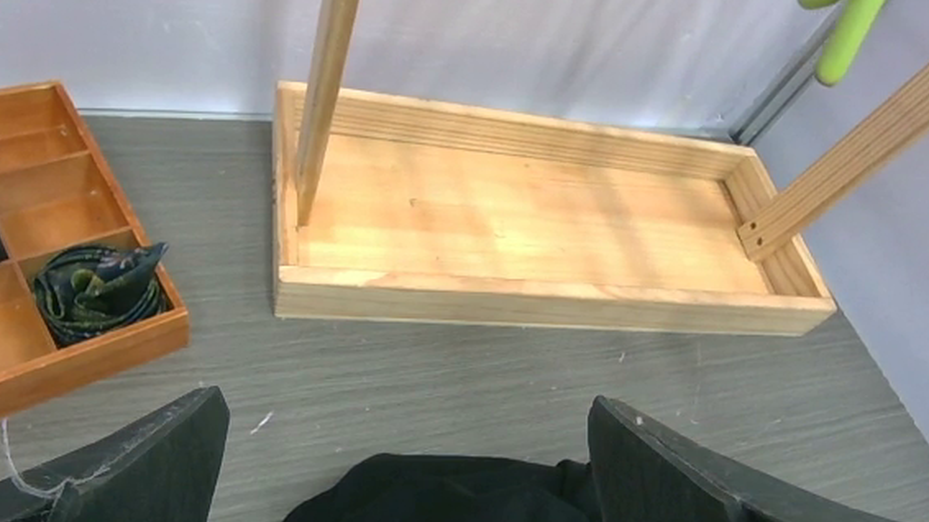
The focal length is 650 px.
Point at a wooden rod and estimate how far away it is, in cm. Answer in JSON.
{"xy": [910, 114], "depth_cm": 56.2}
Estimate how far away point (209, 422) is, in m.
0.138
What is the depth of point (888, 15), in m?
0.733
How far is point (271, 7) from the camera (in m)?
0.580
